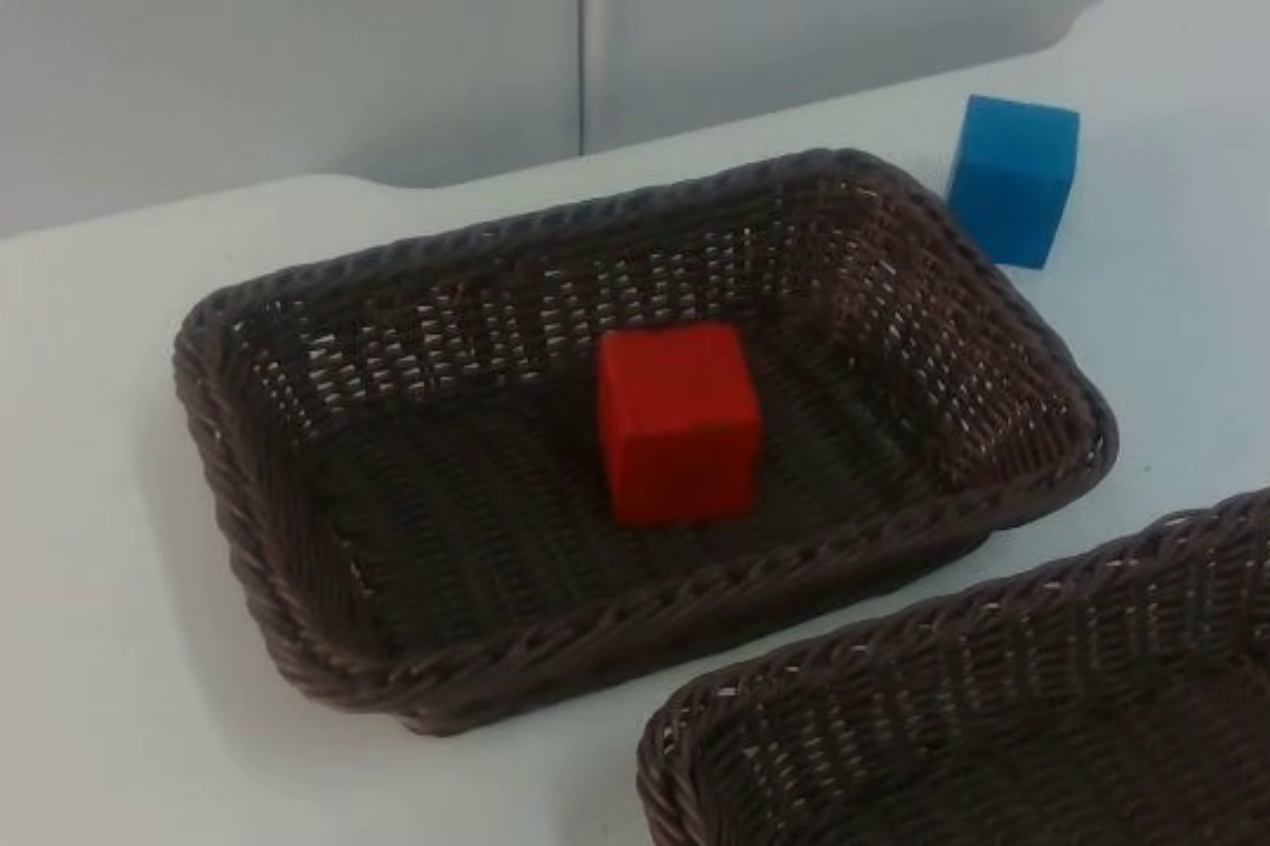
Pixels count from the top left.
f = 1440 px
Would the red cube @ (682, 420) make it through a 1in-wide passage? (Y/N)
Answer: N
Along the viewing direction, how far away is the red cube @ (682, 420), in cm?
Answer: 48.4cm
